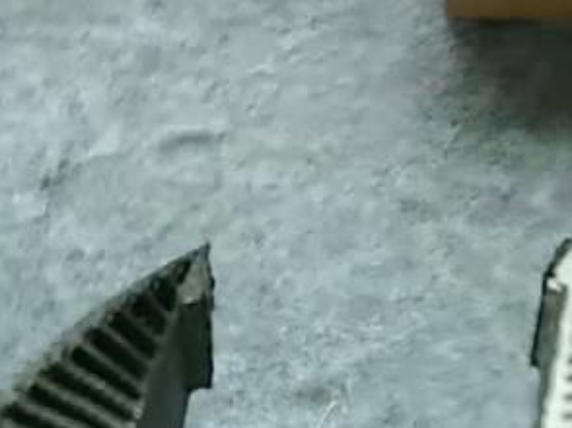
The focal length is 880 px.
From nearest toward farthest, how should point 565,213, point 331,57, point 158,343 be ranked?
point 158,343, point 565,213, point 331,57

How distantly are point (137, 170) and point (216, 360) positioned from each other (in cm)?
5.4

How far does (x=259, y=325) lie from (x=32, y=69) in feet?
0.320

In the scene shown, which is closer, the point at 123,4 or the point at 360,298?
the point at 360,298

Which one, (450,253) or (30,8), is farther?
(30,8)

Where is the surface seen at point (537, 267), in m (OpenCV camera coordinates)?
(0.057, 0.012, 0.202)

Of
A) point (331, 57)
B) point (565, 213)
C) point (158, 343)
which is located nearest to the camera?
point (158, 343)

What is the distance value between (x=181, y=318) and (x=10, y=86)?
14.5 cm

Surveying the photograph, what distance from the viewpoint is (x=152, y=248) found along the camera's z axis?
218 millimetres

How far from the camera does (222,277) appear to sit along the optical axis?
21.3 centimetres

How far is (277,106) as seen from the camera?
224mm

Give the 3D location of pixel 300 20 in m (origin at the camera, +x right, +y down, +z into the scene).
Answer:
(0.004, -0.052, 0.231)

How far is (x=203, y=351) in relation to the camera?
123mm

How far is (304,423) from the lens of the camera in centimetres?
20.0

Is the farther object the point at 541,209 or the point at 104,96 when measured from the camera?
the point at 104,96

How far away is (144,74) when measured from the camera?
233 mm

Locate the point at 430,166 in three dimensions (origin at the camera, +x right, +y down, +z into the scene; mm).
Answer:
(35, -12, 213)

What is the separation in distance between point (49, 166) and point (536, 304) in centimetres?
12.6

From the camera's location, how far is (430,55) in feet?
0.727

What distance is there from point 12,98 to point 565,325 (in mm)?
175

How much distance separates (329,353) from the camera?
0.204 m

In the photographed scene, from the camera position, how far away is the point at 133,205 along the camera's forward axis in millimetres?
223

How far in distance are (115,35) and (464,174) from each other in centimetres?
10.2
